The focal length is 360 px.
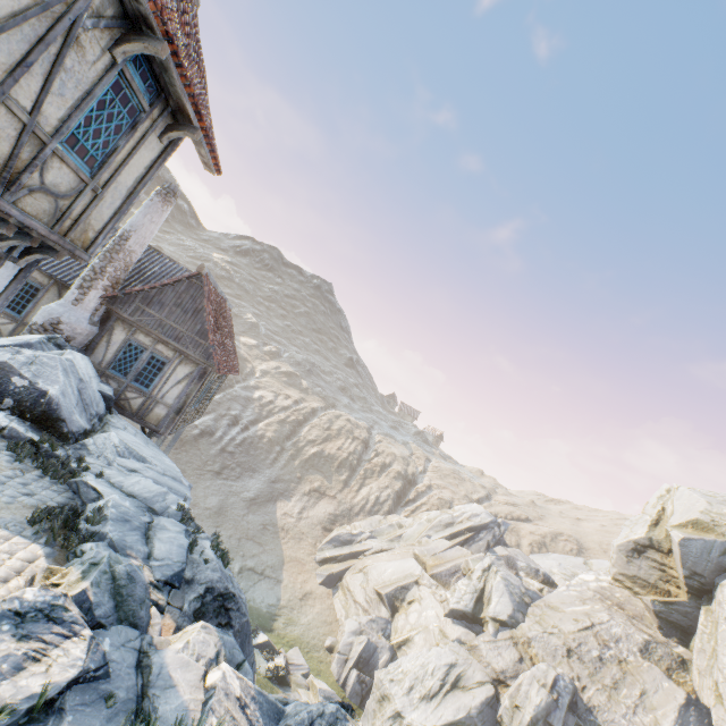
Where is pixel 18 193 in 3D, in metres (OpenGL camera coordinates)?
(-4.34, 2.14, -4.58)

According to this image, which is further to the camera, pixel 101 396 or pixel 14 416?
pixel 101 396

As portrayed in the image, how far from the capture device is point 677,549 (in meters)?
21.2

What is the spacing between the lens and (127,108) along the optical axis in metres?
5.32

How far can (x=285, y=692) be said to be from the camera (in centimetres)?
1817

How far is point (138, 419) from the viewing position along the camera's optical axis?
520 inches

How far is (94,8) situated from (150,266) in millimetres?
12686

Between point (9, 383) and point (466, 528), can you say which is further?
point (466, 528)

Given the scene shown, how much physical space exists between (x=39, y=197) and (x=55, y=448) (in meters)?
5.52

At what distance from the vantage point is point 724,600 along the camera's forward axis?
18750mm

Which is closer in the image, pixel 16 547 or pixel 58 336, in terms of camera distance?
pixel 16 547

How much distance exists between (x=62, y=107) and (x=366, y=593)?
30890 mm

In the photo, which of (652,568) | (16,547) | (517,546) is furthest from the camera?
(517,546)

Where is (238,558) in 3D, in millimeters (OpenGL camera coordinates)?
(-9202, -14496, -26891)

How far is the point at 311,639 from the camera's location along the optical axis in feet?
75.3

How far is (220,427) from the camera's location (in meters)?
39.4

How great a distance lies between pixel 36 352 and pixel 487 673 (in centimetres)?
2566

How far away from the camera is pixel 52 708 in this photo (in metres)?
3.34

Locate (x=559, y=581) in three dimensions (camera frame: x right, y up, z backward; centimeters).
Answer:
(1455, -1615, -2684)

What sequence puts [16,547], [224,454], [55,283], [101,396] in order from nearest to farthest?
[16,547] < [101,396] < [55,283] < [224,454]

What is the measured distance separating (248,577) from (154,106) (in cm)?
2803

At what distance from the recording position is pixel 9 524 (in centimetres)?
555

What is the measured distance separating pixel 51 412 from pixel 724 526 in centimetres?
3203
